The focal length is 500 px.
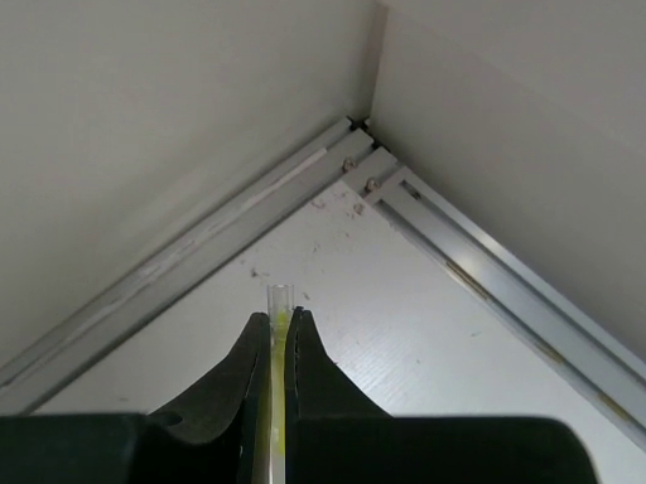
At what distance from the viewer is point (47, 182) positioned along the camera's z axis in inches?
10.87

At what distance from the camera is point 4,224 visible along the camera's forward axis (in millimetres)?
275

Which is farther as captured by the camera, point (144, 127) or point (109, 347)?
point (109, 347)

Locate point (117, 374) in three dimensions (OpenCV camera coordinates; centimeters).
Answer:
(-14.9, 9.7, 35.2)

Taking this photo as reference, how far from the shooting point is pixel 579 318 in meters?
0.394

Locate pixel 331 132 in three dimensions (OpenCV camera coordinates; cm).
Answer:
(0.7, -10.3, 47.6)

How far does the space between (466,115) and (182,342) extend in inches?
10.64

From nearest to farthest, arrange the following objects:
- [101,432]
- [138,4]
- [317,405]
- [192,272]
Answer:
[101,432] → [317,405] → [138,4] → [192,272]

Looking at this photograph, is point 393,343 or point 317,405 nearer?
point 317,405

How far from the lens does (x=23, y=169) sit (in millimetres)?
259

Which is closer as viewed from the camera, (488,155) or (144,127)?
(144,127)

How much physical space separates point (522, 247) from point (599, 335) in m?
0.088

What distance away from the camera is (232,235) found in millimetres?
418

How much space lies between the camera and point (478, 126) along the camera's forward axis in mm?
374

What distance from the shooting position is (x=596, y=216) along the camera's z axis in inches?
13.41

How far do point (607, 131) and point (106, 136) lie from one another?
29.0 centimetres

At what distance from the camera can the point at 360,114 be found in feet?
1.593

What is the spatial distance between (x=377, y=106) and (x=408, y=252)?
149 millimetres

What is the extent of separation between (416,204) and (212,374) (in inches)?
14.50

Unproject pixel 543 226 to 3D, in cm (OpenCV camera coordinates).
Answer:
(16.7, -1.2, 38.5)

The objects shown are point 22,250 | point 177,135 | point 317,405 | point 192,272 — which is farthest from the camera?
point 192,272

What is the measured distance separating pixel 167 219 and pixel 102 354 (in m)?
0.114

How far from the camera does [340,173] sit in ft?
1.516
